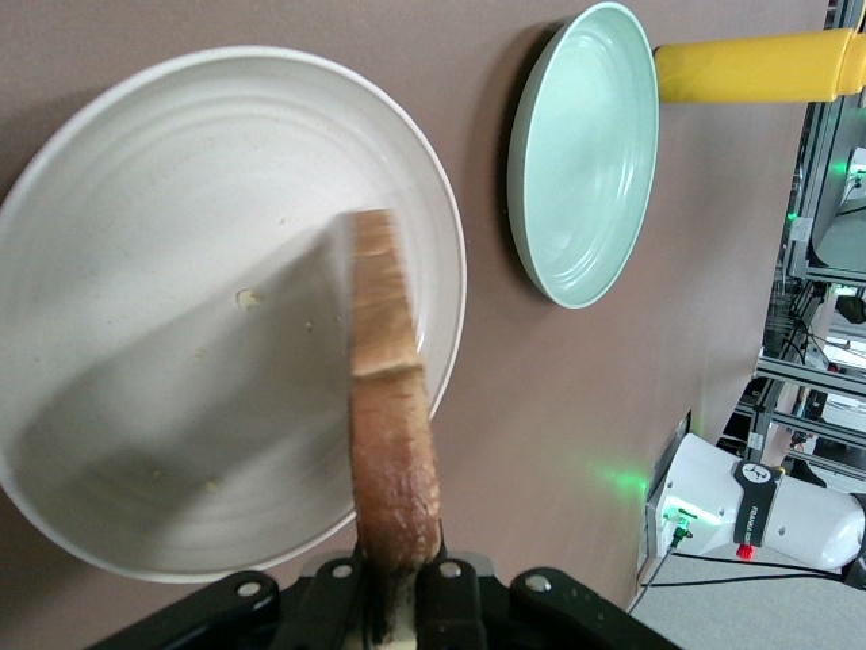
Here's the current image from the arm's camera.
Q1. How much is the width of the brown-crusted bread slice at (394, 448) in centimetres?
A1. 1.8 centimeters

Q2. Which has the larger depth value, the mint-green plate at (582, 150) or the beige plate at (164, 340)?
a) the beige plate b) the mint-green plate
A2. b

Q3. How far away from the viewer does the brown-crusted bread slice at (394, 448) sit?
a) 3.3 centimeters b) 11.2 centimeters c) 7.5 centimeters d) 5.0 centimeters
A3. b

